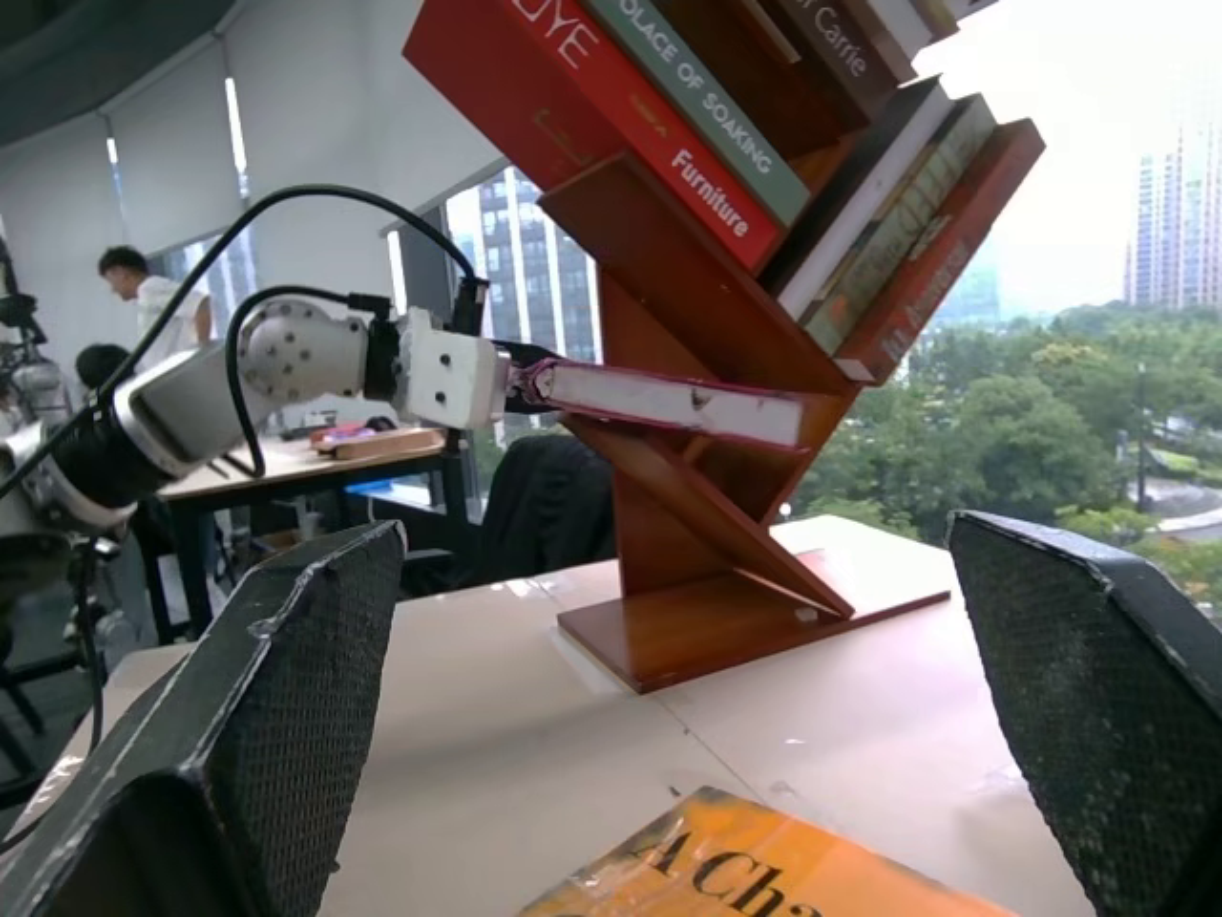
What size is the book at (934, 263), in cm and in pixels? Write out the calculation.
Physical size ≈ 18.9 cm
Endpoints: (852, 379), (1034, 124)
Apparent size = √((1034 − 852)² + (379 − 124)²) = 313 px
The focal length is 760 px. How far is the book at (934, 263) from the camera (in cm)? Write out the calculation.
Distance = focal length × physical size / apparent size = 760 × 18.9 / 313 = 45.9 cm
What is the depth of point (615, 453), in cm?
50.4
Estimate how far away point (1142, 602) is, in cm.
6.8
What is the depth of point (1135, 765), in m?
0.065
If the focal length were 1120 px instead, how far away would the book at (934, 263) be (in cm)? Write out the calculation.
Distance = focal length × physical size / apparent size = 1120 × 18.9 / 313 = 67.6 cm
